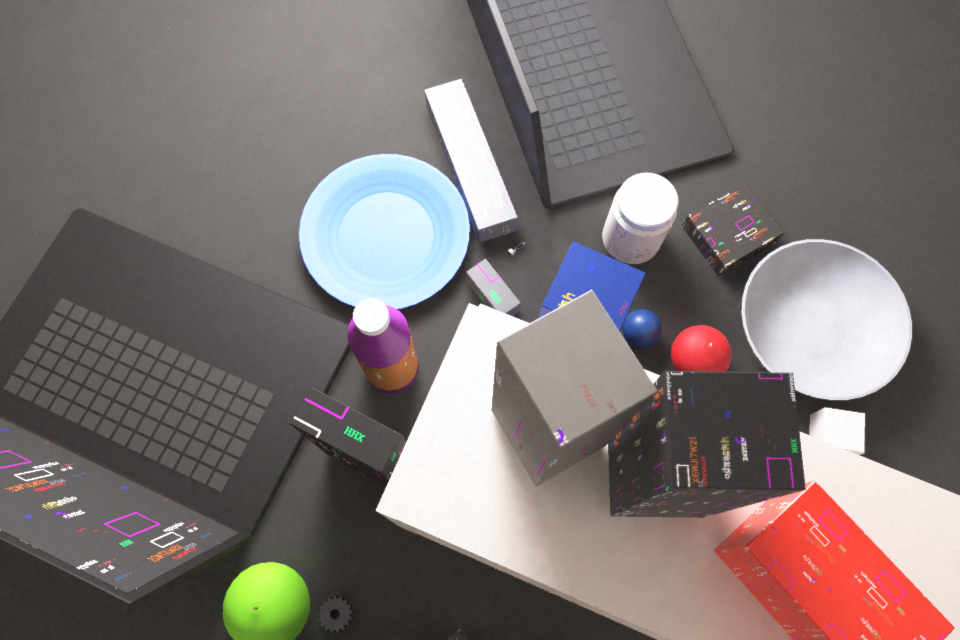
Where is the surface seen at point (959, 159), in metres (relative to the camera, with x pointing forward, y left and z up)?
(0.944, -0.565, 0.189)

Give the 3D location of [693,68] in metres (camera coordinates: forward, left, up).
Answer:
(0.968, -0.258, 0.304)

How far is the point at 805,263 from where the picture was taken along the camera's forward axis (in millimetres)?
883

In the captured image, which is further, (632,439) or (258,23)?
(258,23)

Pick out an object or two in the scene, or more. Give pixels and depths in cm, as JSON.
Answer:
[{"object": "laptop", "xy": [598, 92], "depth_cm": 95.6}]

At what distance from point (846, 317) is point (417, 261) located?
0.477m

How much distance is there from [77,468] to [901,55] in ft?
3.435

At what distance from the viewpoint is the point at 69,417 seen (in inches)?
32.85

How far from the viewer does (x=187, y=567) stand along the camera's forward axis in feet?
2.210

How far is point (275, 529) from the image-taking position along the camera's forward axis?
0.813 meters

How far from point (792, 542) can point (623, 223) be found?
38.7 cm

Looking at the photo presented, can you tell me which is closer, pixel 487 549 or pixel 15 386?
pixel 487 549

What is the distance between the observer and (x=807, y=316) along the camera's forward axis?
88.0cm

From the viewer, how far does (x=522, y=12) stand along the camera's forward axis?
99.1cm

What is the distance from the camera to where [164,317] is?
869 mm

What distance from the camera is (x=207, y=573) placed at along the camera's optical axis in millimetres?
800

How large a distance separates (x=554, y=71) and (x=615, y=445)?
1.764 feet

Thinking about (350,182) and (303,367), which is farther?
(350,182)
